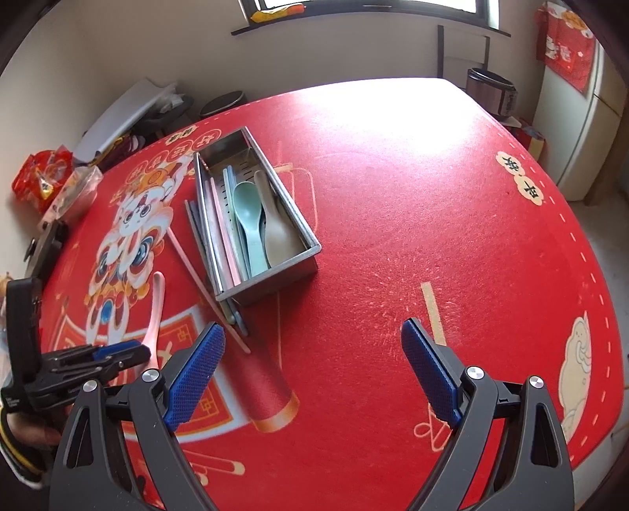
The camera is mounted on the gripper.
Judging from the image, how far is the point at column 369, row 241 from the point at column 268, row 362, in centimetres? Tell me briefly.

It comes to 15 centimeters.

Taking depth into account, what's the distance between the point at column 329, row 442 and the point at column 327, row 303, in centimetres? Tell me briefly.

approx 12 centimeters

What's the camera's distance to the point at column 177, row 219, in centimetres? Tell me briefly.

Its depth is about 32 centimeters.

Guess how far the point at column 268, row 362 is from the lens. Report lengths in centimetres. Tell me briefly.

About 19 centimeters.

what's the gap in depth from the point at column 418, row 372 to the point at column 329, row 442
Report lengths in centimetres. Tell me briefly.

About 6 centimeters further away.

